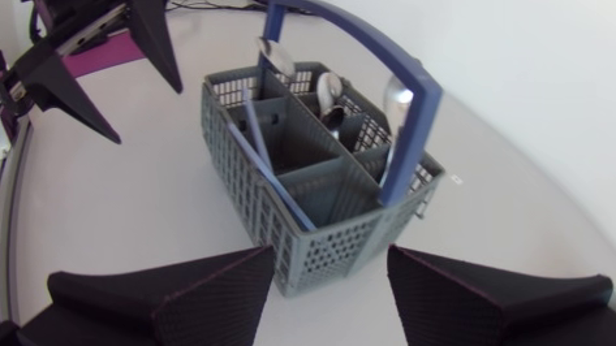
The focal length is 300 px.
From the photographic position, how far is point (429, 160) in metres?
0.25

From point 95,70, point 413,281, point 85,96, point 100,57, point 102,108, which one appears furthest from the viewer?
point 100,57

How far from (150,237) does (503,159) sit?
603mm

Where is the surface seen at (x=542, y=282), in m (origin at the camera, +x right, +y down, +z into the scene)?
(0.053, 0.026, 0.049)

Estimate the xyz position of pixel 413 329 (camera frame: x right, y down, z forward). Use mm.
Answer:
(36, 56, 89)

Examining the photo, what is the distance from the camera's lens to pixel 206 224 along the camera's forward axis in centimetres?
30.3

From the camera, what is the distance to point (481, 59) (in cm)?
56.6

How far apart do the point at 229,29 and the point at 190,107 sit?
0.42 meters

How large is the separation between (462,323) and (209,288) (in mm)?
63

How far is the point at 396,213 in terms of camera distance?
218 mm

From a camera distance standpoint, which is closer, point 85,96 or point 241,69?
point 85,96

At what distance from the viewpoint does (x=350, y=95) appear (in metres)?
0.31

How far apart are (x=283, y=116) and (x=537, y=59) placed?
555 millimetres

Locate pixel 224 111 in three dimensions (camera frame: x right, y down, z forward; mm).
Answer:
(-75, -55, 254)

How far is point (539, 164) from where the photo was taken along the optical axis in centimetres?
51.2

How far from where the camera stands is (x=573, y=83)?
0.40 meters

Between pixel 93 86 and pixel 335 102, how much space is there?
0.50 metres

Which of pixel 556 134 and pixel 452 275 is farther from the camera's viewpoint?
pixel 556 134

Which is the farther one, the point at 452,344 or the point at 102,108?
the point at 102,108

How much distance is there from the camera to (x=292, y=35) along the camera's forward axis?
0.76 m

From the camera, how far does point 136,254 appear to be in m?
0.26

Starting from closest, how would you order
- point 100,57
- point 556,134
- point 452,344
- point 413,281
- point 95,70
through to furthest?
point 452,344 < point 413,281 < point 556,134 < point 95,70 < point 100,57

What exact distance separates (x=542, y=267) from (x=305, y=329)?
350 mm
